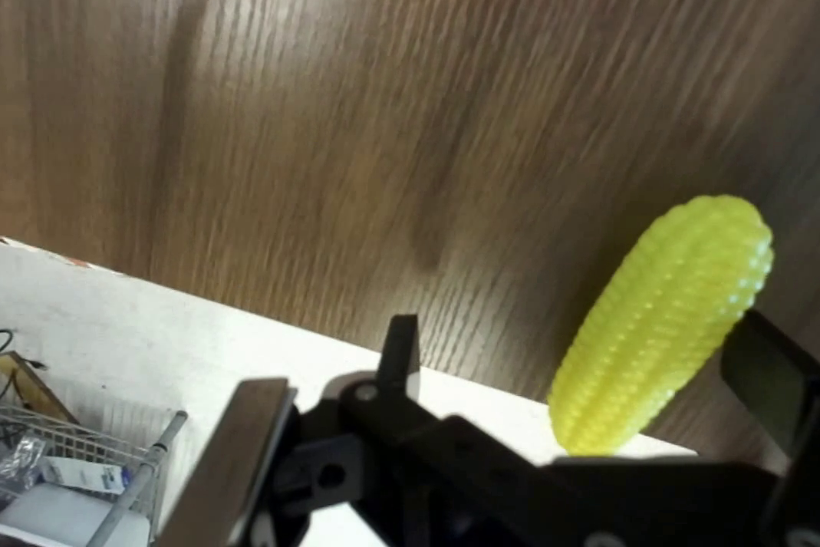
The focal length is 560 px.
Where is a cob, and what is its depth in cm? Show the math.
Location: (660, 325)
Edges: (560, 446), (749, 202)
Size in pixels = sqrt((749 - 560)^2 + (446 - 202)^2) = 309 px
Actual size: about 8.7 cm
Distance = focal length * actual size / size in pixels = 560 * 8.7 / 309 = 15.8 cm
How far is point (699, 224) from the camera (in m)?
0.141
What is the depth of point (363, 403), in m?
0.110
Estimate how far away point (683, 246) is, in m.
0.141
